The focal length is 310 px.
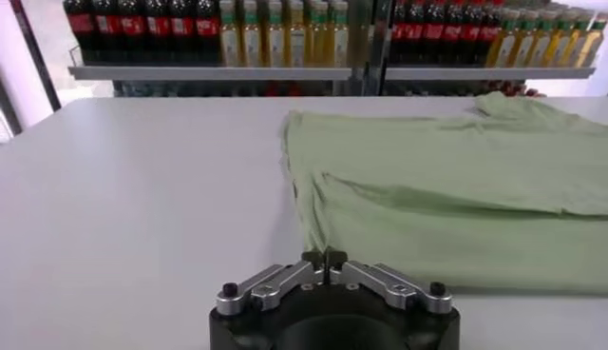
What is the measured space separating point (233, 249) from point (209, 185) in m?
0.099

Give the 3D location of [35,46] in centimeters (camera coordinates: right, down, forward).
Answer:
(-73.0, -36.2, 84.5)

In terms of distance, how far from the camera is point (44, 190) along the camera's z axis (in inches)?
12.28

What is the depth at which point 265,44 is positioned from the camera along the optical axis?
1.019 metres

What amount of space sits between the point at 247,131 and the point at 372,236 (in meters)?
0.247

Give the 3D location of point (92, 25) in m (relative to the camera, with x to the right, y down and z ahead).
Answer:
(-0.623, -0.454, 0.914)

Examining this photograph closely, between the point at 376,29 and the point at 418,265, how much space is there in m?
0.874

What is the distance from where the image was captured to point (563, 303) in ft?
0.736

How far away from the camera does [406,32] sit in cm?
105.6

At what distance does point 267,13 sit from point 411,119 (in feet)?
2.329

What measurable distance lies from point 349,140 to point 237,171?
15.8 centimetres

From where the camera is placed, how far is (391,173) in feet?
1.173

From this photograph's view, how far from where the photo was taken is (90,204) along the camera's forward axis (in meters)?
0.297

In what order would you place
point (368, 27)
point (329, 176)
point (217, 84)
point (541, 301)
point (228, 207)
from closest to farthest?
point (541, 301), point (228, 207), point (329, 176), point (368, 27), point (217, 84)

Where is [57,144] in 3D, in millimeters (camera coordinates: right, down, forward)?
(-310, -45, 390)

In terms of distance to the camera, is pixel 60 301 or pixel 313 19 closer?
pixel 60 301

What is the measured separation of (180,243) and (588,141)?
560 millimetres

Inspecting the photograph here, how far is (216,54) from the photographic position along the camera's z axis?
1.014 m

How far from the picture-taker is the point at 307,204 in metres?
0.300

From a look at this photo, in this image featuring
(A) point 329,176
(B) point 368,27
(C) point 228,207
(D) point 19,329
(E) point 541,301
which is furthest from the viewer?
(B) point 368,27

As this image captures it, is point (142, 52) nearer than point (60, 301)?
No

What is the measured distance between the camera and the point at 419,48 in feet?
3.605

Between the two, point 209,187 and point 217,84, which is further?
point 217,84
